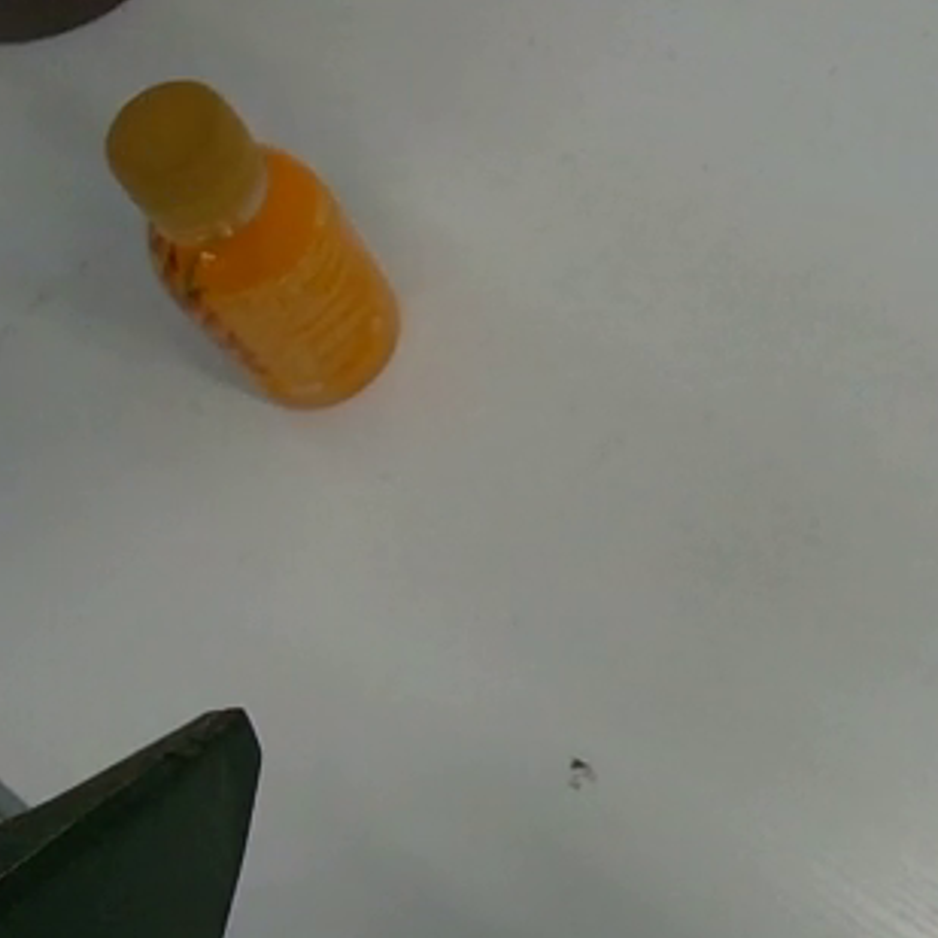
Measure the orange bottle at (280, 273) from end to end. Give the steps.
True size ≈ 12.1 cm
Endpoints: (120, 113), (378, 370)
Size in pixels = √((378 − 120)² + (370 − 113)²) = 364 px
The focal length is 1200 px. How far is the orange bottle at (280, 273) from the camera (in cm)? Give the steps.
Distance = focal length × true size ÷ size in pixels = 1200 × 12.1 ÷ 364 = 39.9 cm
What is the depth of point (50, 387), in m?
0.46
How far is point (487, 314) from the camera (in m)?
0.44
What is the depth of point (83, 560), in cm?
43.3
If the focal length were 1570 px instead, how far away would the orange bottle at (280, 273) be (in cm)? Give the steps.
Distance = focal length × true size ÷ size in pixels = 1570 × 12.1 ÷ 364 = 52.2 cm
